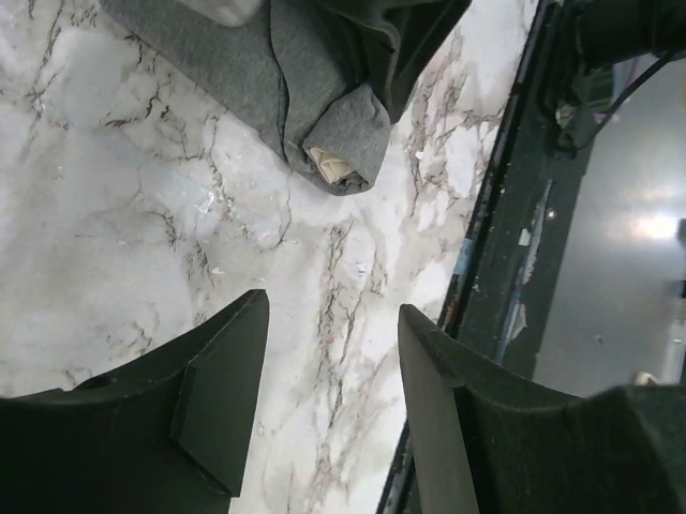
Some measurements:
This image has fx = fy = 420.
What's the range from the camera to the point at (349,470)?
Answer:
Around 276 mm.
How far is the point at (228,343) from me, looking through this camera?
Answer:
I'd estimate 108 mm.
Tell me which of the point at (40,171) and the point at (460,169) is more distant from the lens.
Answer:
The point at (460,169) lies farther out.
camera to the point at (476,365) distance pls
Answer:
Approximately 92 mm.
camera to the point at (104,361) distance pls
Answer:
I'd say 185 mm.
